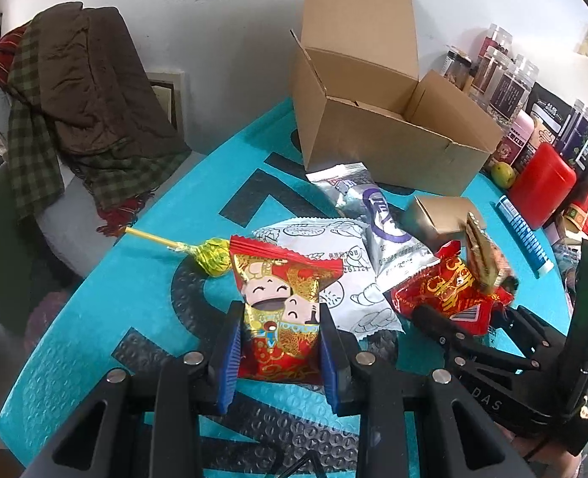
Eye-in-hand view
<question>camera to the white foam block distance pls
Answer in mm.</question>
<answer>I can't spot any white foam block.</answer>
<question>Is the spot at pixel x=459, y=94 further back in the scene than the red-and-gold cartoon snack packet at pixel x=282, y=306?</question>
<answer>Yep</answer>
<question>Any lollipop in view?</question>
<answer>Yep</answer>
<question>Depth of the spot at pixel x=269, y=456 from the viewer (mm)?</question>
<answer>~111mm</answer>
